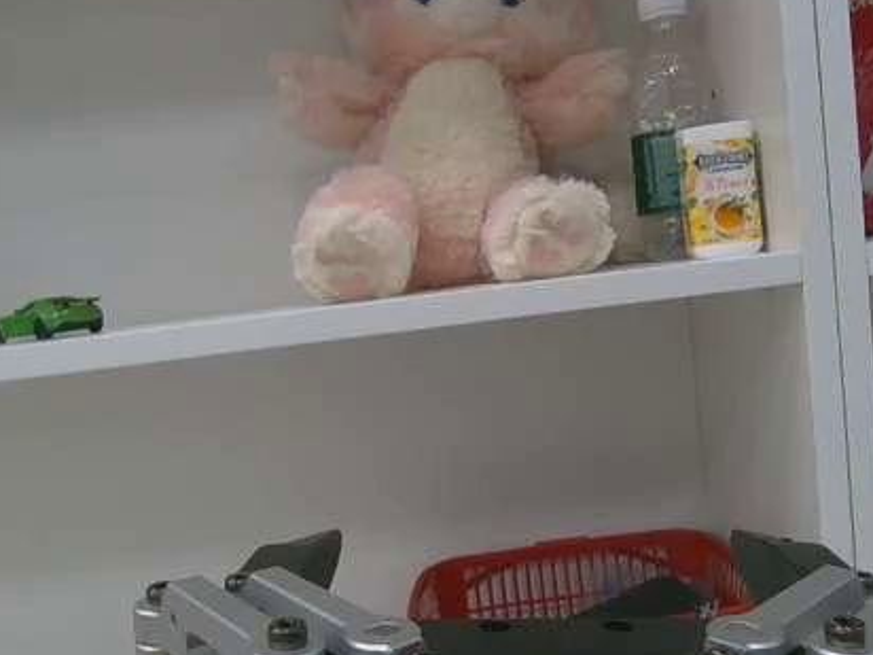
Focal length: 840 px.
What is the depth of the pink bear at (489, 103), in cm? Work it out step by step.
True size ≈ 22.5 cm
Edge pixels: (297, 125), (626, 89)
Size in pixels = sqrt((626 - 297)^2 + (125 - 89)^2) = 331 px
Depth = focal length * true size / size in pixels = 840 * 22.5 / 331 = 57.1 cm
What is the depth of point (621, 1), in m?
0.672
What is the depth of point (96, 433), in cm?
69.0
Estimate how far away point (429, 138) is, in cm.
54.9
